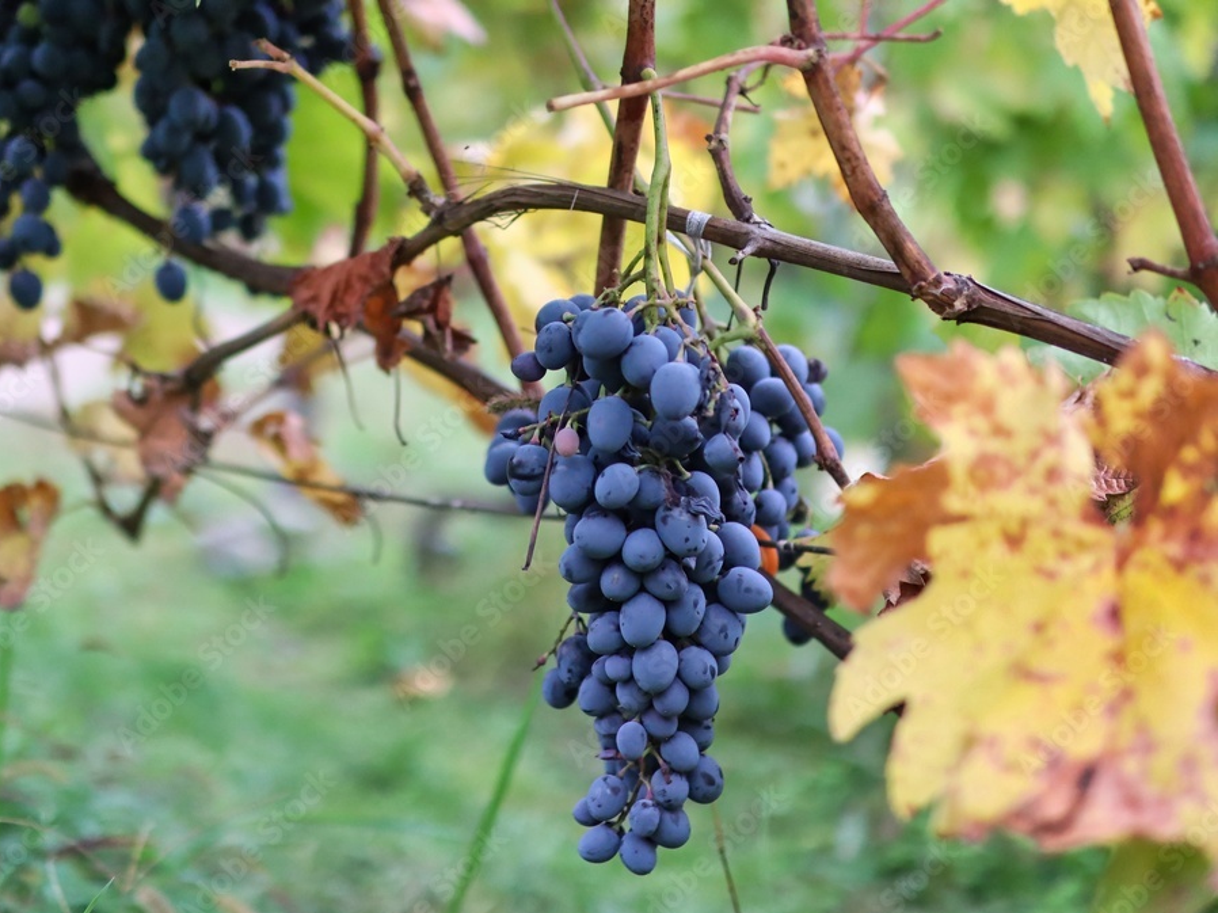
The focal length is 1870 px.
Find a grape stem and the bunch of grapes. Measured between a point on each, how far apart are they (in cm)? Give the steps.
Grape stem: at (692, 72), depth ≈ 58.8 cm
Bunch of grapes: at (651, 543), depth ≈ 57.9 cm
Offset across the image ≈ 14.8 cm
Depth offset = 58.8 - 57.9 = 0.9 cm
Distance = √(offset across the image² + depth offset²) = √(14.8² + 0.9²) = 14.8 cm
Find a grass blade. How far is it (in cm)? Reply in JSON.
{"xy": [484, 825], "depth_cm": 79.0}
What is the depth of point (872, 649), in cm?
52.1
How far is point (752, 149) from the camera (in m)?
1.264
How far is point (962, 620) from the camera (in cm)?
51.9
